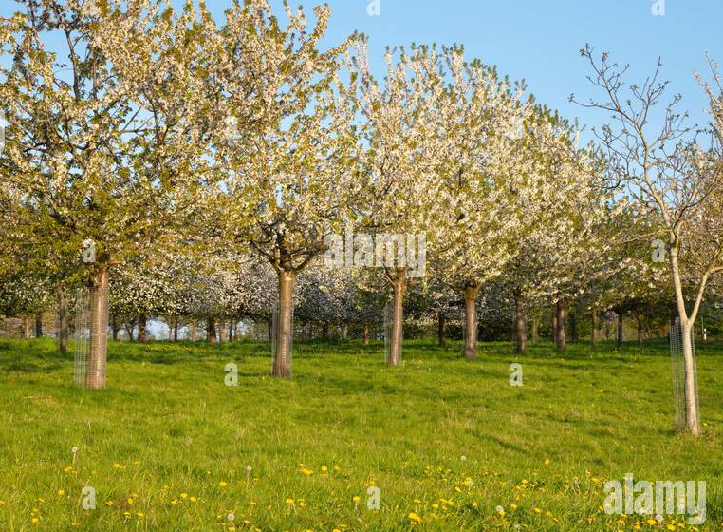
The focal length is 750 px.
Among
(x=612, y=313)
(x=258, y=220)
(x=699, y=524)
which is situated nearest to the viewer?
(x=699, y=524)

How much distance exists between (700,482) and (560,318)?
36020mm

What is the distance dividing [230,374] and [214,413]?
23.8 feet

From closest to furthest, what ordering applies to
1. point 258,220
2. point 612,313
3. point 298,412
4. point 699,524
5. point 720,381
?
1. point 699,524
2. point 298,412
3. point 258,220
4. point 720,381
5. point 612,313

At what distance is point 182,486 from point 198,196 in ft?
39.8

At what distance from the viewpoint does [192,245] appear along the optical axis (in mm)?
22307

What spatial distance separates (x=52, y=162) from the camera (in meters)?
20.5

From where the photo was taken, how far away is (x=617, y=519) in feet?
31.3

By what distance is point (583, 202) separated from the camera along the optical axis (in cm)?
4349

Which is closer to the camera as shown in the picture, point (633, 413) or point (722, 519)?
point (722, 519)

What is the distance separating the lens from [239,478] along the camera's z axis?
1153 cm

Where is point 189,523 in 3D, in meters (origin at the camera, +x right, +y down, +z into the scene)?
(-1.99, 2.98, 8.61)

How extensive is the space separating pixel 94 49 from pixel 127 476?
15.6 meters

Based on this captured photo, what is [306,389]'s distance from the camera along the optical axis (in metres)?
24.0

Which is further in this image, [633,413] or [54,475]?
[633,413]

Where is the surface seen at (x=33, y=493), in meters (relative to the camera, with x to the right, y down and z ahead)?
(-4.33, 3.01, 9.89)

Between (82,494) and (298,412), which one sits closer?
(82,494)

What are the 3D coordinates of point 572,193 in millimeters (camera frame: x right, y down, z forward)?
(12120, -4146, 43121)

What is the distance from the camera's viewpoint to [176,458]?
13.0 meters

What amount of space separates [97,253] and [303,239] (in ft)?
24.0

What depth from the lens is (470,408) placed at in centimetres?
2176

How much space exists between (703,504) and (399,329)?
23236mm

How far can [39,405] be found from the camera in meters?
18.1
